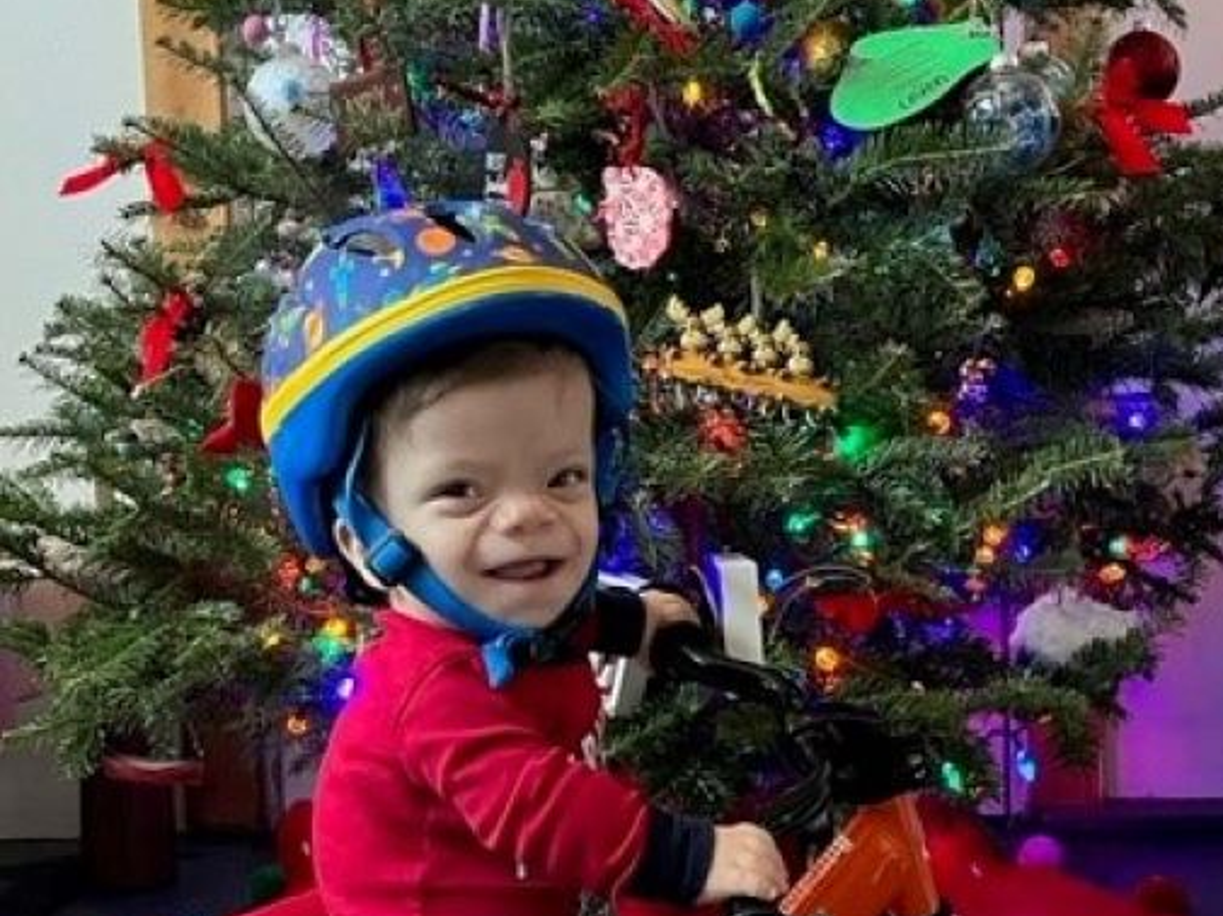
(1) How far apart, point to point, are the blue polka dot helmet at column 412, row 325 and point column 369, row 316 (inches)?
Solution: 1.2
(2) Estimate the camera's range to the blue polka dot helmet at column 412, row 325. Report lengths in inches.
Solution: 69.8
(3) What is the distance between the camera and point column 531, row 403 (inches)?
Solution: 71.6
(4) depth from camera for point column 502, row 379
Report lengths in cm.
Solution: 181.2
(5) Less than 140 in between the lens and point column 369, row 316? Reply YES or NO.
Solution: YES
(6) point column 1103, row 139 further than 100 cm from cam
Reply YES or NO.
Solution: YES
